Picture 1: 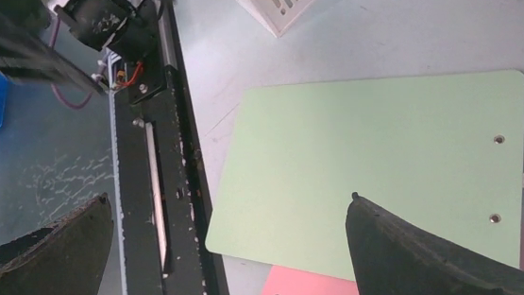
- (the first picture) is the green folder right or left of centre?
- Right.
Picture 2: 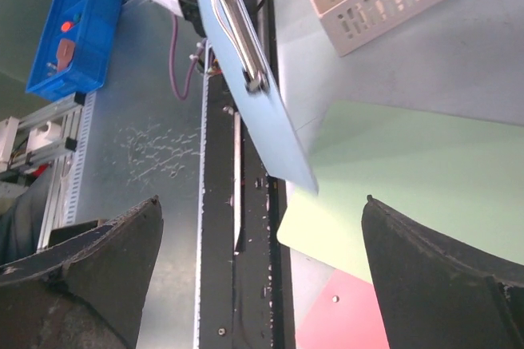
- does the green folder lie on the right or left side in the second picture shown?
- Right.
